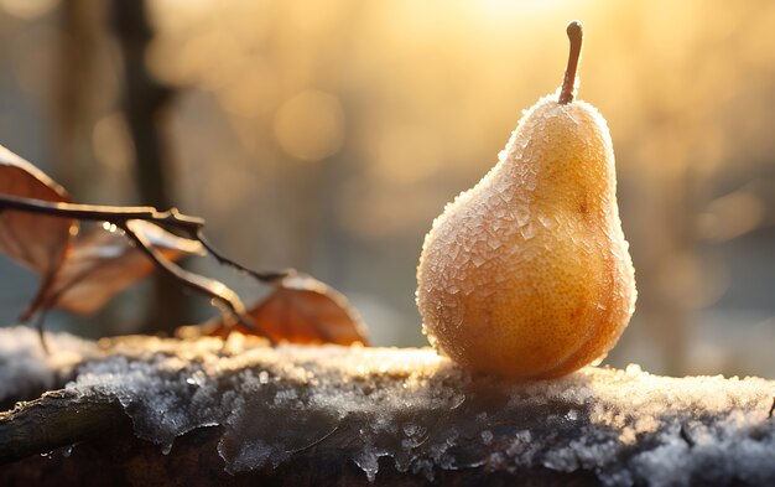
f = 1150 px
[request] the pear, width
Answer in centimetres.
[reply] It measures about 6.0 cm.
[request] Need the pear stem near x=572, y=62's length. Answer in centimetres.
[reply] That's around 2.5 cm.
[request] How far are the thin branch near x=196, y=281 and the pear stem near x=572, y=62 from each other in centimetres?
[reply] That's roughly 17.8 cm.
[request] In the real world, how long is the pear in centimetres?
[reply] I make the pear about 10.3 cm.
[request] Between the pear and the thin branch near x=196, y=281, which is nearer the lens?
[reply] The pear is closest.
